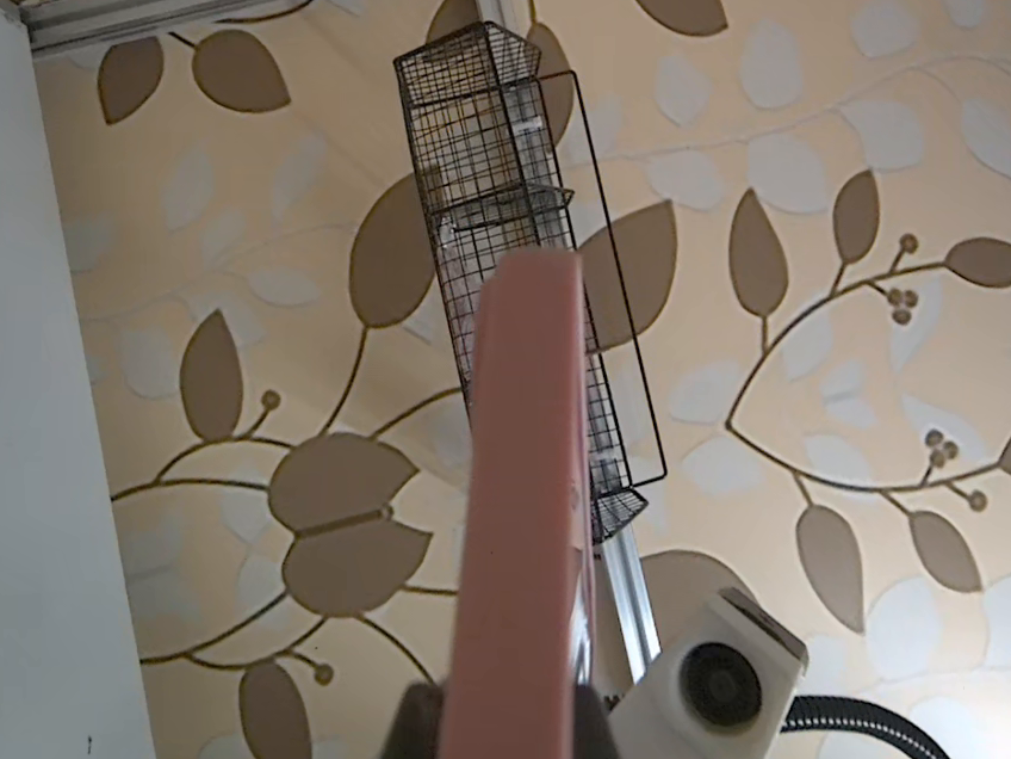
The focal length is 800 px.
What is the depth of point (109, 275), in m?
0.74
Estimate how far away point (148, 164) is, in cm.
74.6
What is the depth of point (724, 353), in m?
0.73
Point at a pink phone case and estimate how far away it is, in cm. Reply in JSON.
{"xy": [503, 740], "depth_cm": 6.8}
